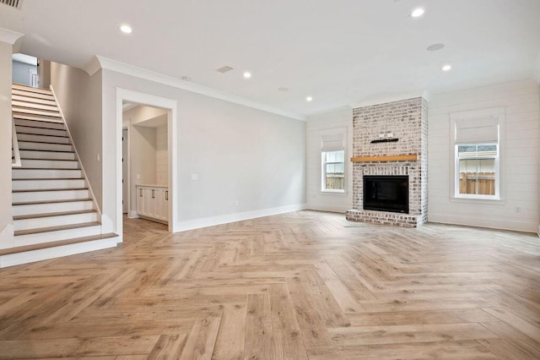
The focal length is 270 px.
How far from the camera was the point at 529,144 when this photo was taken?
509 cm

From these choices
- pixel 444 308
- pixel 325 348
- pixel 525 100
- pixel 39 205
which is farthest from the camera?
pixel 525 100

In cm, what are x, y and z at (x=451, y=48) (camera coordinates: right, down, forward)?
(264, -190, 387)

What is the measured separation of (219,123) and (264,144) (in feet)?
4.92

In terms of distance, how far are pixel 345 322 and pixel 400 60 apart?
4039 millimetres

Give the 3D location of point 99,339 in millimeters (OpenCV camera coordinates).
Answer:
(-1174, 1093, 1835)

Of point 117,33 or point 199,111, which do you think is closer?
point 117,33

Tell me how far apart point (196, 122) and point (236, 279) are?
3641 millimetres

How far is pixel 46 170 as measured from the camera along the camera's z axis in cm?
483

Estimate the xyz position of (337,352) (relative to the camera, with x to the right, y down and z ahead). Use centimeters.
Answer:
(43, 110, 171)

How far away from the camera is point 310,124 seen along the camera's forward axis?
8383 millimetres

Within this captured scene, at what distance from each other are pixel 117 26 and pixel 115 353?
353 cm

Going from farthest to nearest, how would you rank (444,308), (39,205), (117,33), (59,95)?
(59,95), (39,205), (117,33), (444,308)

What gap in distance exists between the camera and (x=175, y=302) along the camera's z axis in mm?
2352

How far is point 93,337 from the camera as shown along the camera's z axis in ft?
6.09

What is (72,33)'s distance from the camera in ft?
11.4

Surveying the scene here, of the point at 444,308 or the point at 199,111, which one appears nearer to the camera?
the point at 444,308

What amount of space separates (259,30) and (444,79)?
391 cm

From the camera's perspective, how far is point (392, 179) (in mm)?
6367

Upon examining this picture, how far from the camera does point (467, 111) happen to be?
18.9ft

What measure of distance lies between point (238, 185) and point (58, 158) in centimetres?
362

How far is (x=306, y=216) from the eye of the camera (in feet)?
22.9

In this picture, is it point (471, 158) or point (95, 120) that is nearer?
point (95, 120)
